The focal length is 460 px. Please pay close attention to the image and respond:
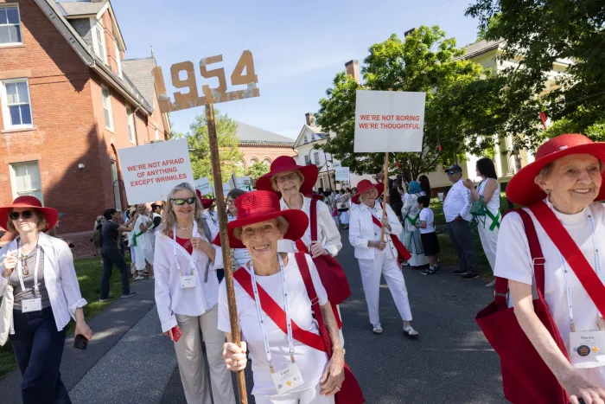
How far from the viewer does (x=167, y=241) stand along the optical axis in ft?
12.8

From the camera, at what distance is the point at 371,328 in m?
6.16

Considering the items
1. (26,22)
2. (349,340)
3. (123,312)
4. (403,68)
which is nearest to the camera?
(349,340)

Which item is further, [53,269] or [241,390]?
[53,269]

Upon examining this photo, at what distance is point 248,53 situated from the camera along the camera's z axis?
2570mm

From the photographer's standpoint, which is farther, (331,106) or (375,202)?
(331,106)

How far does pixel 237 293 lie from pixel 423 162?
25624mm

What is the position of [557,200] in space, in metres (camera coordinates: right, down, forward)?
(1.19, -0.01, 2.14)

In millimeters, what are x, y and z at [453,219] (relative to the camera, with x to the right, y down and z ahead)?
(2798, 321, 8523)

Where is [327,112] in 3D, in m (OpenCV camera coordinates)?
(1.51, -5.46, 28.17)

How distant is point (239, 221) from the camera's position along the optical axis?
2.36 meters

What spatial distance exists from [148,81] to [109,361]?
88.1ft

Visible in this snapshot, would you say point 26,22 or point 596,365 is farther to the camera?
point 26,22

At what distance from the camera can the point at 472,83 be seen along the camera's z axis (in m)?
13.0

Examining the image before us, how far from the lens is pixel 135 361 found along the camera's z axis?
5.76 metres

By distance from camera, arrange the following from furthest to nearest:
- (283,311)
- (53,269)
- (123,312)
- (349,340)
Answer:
1. (123,312)
2. (349,340)
3. (53,269)
4. (283,311)

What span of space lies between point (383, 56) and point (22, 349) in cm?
2393

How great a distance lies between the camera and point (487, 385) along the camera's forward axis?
13.5ft

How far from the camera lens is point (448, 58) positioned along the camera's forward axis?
24.2 meters

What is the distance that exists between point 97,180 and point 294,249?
56.0ft

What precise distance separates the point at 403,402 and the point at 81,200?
17.8 meters

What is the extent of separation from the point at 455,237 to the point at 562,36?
167 inches

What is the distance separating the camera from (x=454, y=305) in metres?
6.73
